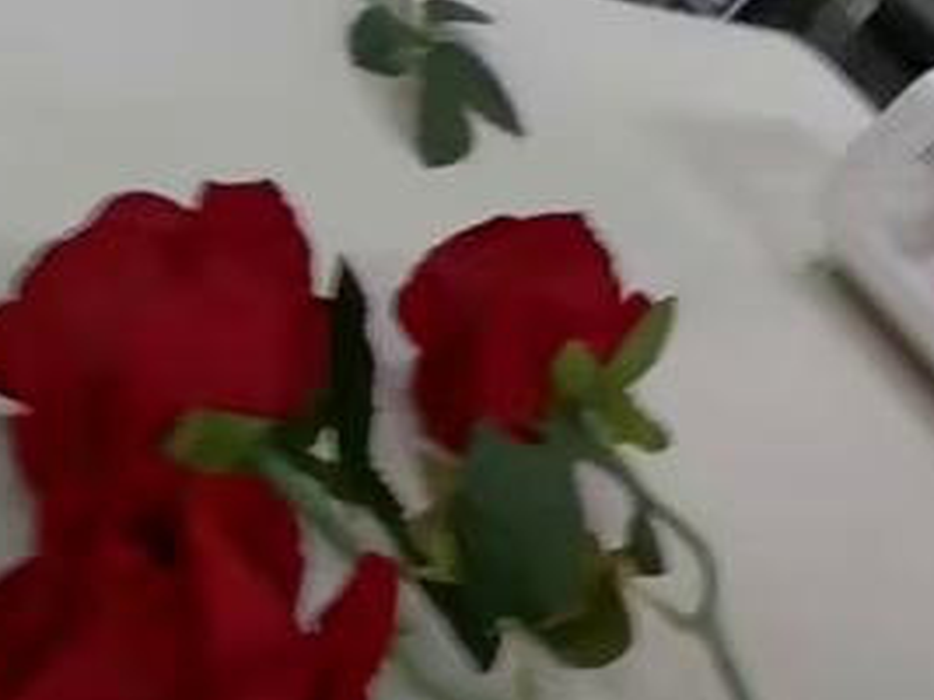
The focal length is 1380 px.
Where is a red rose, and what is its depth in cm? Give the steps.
Position in the image: (494, 316)
Endpoints: (416, 410), (592, 234)
Span in pixels = sqrt((592 - 416)**2 + (410 - 234)**2) = 249 px
Physical span ~ 7.7 cm
Distance = focal length * physical span / span in pixels = 1380 * 7.7 / 249 = 42.7 cm
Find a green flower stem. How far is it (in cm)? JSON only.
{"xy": [708, 614], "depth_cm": 46.1}
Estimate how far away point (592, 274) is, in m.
0.416
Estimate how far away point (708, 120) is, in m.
0.843
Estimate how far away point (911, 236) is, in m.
0.909
